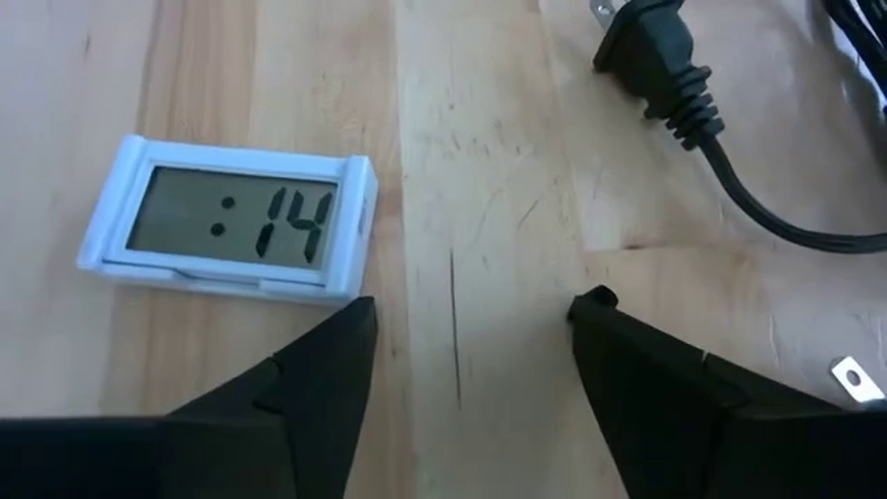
Q: Which side of the frame, right or left, would you cut away to lose the black plug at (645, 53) while keeping the white digital clock? Format: JSON
A: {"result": "right"}
Q: If the robot shifts sideways to the camera's left, does it go toward or away from the white digital clock? Format: JSON
A: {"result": "toward"}
Q: With scissors working down from the picture's top, which of the black plug or the white digital clock do they reach first? Format: JSON
A: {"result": "the black plug"}
Q: Which answer, right or left, is the true side of the gripper where the black plug sits in the camera view? Format: JSON
A: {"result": "right"}
